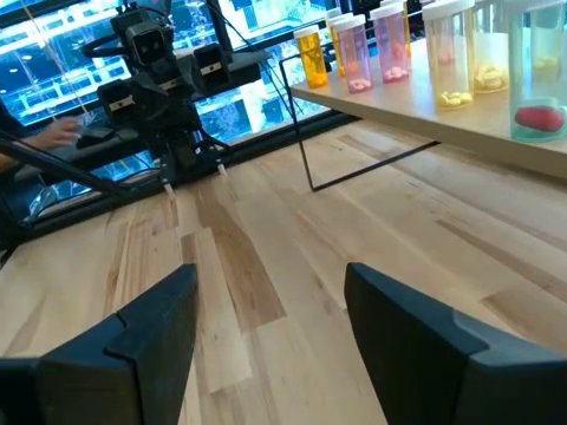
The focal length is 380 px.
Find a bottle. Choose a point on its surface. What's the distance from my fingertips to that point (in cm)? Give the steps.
Where the fingertips would meet: pixel (278, 278), depth ≈ 10.9 cm
Bottle: pixel (444, 64), depth ≈ 23.2 cm
Ahead = object depth - fingertip depth = 23.2 - 10.9 = 12.3 cm
Right of the fingertips ≈ 11.4 cm
Down from the fingertips ≈ -10.9 cm
Total distance = sqrt(ahead^2 + right^2 + down^2) = sqrt(12.3^2 + 11.4^2 + (-10.9)^2) = 20.0 cm
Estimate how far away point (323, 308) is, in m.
0.331
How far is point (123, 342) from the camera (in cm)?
6.3
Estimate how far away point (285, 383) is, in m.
0.276
